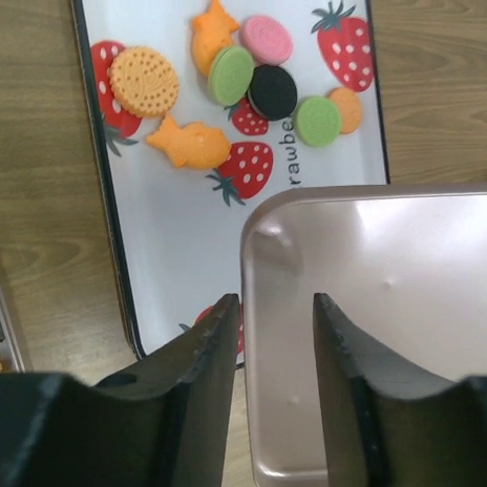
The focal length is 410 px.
Splitting the picture with one vertical line so the orange cookie near (144, 79) and the black cookie near (272, 91) land on different sides, which side gets the orange cookie near (144, 79): left or right?

left

Would a coin placed midway between the pink cookie near (266, 37) and the orange cookie near (144, 79) be on the left of the orange cookie near (144, 79) in the photo?

no

